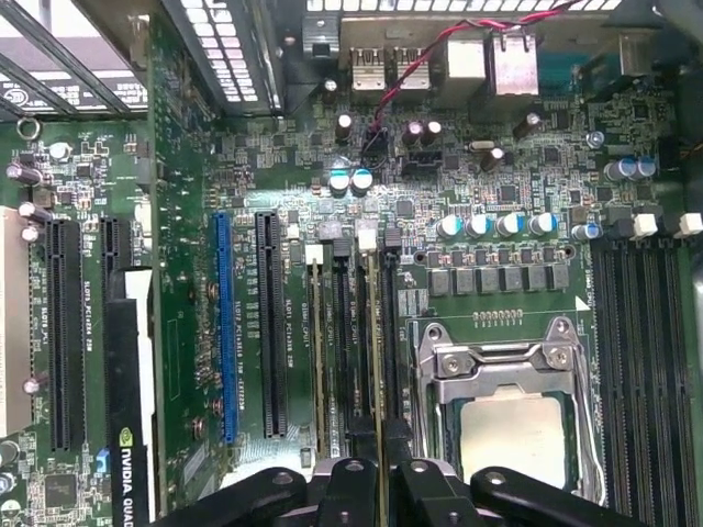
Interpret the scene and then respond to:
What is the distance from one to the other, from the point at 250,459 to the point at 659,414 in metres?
0.175

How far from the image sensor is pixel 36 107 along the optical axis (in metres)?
0.169

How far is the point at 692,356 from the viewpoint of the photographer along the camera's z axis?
0.191m

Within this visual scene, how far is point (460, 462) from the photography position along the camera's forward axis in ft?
0.579

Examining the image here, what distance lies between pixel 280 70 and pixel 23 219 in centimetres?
11.7

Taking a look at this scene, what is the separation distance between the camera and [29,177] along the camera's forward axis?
17.1cm

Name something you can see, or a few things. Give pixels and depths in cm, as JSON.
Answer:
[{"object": "silver square processor", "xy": [514, 434], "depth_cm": 17.8}]

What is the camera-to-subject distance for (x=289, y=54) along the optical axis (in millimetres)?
168

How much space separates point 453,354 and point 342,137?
10.2 centimetres

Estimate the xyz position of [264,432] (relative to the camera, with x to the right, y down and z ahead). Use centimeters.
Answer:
(-3.4, 6.5, 17.4)

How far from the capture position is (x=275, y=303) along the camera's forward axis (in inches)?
7.03

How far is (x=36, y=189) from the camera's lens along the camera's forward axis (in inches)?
6.94

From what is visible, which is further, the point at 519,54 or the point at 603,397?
the point at 603,397

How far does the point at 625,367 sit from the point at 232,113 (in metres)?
0.201

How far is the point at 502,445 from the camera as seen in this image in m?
0.177

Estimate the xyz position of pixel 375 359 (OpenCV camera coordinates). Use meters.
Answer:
(0.010, 0.035, 0.172)

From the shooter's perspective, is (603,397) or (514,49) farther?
(603,397)

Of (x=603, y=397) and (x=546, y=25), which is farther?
(x=603, y=397)
